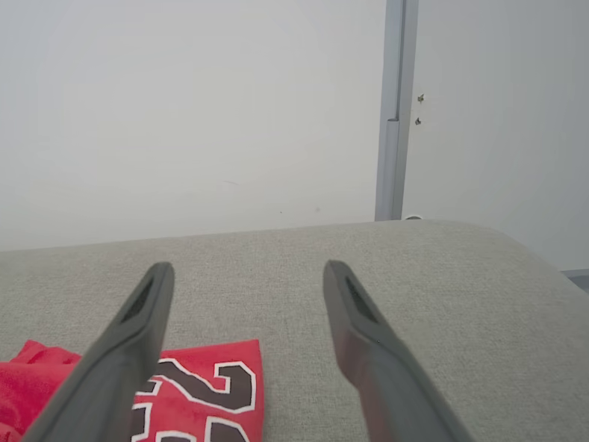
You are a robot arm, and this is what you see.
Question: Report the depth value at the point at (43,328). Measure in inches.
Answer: 12.0 inches.

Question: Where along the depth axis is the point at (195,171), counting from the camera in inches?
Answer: 24.3 inches.

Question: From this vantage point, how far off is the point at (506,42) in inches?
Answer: 24.8 inches.

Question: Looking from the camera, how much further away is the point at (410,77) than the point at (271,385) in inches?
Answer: 14.1 inches.

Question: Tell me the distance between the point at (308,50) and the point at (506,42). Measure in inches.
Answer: 13.0 inches.

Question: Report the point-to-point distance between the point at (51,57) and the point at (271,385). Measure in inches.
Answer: 22.0 inches.

